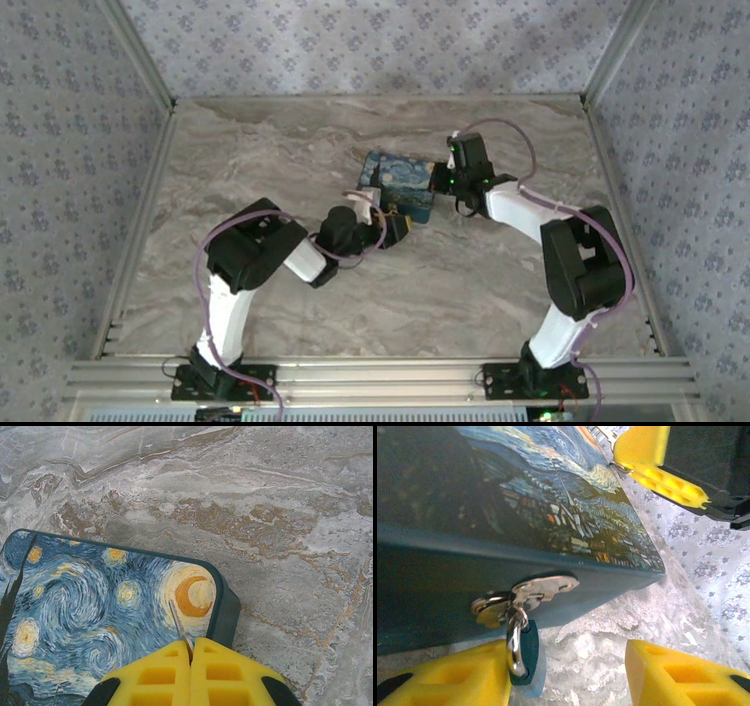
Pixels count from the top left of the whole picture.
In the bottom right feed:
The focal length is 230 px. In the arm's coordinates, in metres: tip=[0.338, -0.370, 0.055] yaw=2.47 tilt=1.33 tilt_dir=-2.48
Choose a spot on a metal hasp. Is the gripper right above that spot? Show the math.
Metal hasp: pixel (543, 586)
Where the gripper would land: (515, 677)
Offset right in the picture ≈ -0.030 m (as if seen from straight overhead; perspective puts the point's pixel right of the landing spot)
Offset up in the picture ≈ 0.006 m
Picture right, in the arm's axes = (cos(yaw), sin(yaw)) = (cos(2.47), sin(2.47)) = (-0.783, 0.622)
Picture up, in the arm's axes = (-sin(yaw), cos(yaw)) = (-0.622, -0.783)
Move = offset right * picture right + offset up * picture up = -0.030 * (-0.783, 0.622) + 0.006 * (-0.622, -0.783) = (0.020, -0.023) m
Target = tip + move = (0.338, -0.370) + (0.020, -0.023) = (0.358, -0.393) m
Length of the move = sqrt(0.020^2 + (-0.023)^2) = 0.030 m
Lined up (within 0.02 m)? 0.030 >= 0.02, so no
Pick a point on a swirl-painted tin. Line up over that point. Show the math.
Swirl-painted tin: pixel (522, 484)
Where the gripper would land: (515, 677)
Offset right in the picture ≈ -0.051 m (as if seen from straight overhead; perspective puts the point's pixel right of the landing spot)
Offset up in the picture ≈ 0.030 m
Picture right, in the arm's axes = (cos(yaw), sin(yaw)) = (cos(2.47), sin(2.47)) = (-0.783, 0.622)
Picture up, in the arm's axes = (-sin(yaw), cos(yaw)) = (-0.622, -0.783)
Move = offset right * picture right + offset up * picture up = -0.051 * (-0.783, 0.622) + 0.030 * (-0.622, -0.783) = (0.021, -0.055) m
Target = tip + move = (0.338, -0.370) + (0.021, -0.055) = (0.359, -0.425) m
Length of the move = sqrt(0.021^2 + (-0.055)^2) = 0.059 m
Lined up to begin with (within 0.02 m)? 0.059 >= 0.02, so no
